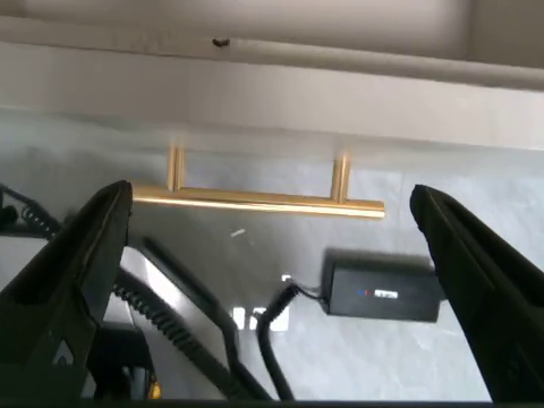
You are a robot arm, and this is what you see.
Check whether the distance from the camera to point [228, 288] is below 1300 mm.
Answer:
Yes
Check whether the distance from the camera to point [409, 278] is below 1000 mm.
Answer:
Yes
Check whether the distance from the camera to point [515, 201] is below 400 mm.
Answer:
No
